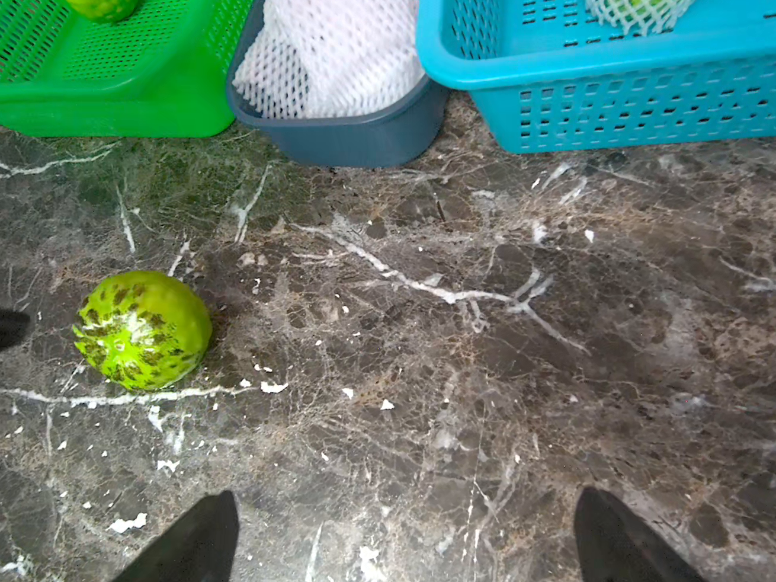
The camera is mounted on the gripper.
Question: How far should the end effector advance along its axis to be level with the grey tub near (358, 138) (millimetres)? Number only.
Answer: 217

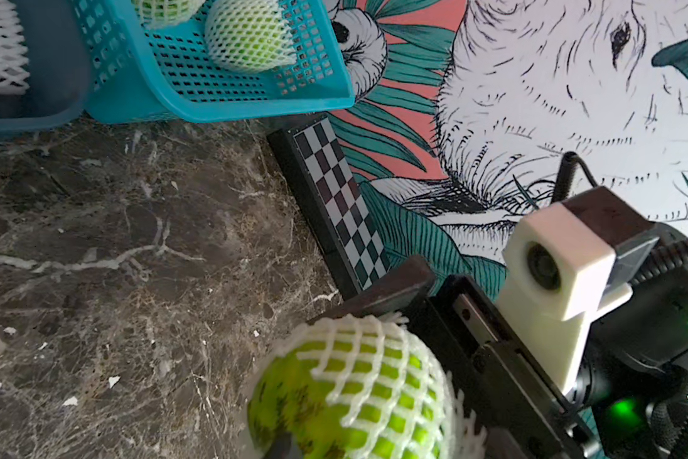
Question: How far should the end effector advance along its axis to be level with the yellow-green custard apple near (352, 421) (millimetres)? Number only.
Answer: 33

